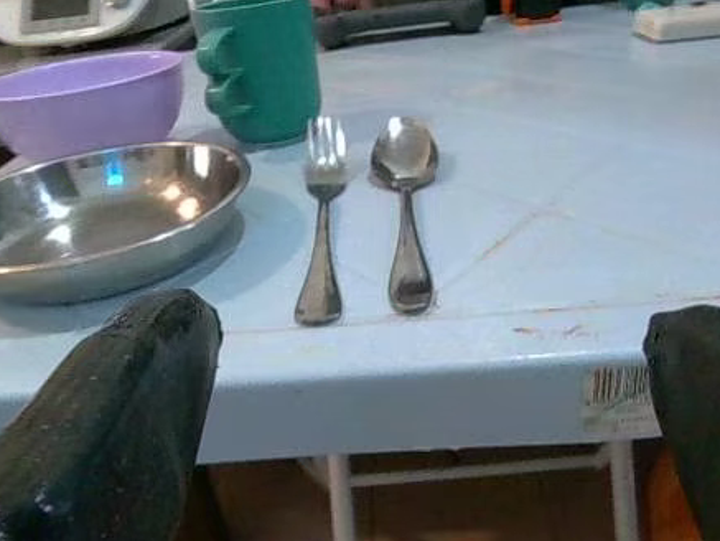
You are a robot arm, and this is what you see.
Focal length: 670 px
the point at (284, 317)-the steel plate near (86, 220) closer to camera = The point at (284, 317).
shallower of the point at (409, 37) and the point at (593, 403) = The point at (593, 403).
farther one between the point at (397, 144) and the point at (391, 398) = The point at (397, 144).
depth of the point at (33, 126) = 41.5 cm.
